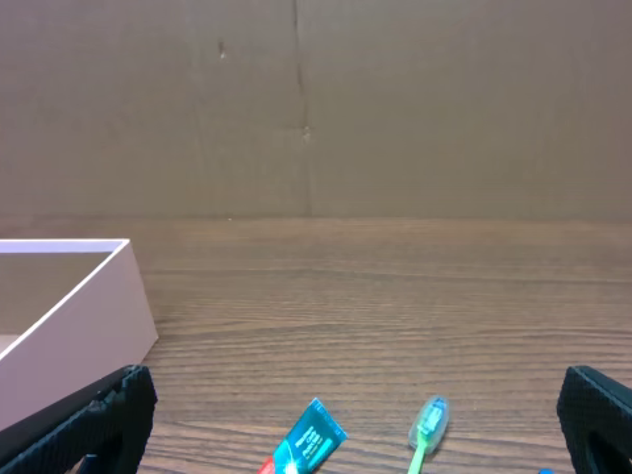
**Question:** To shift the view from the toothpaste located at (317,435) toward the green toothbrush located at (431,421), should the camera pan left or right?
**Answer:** Right

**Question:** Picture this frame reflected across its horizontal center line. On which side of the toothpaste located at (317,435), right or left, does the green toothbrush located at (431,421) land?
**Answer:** Right

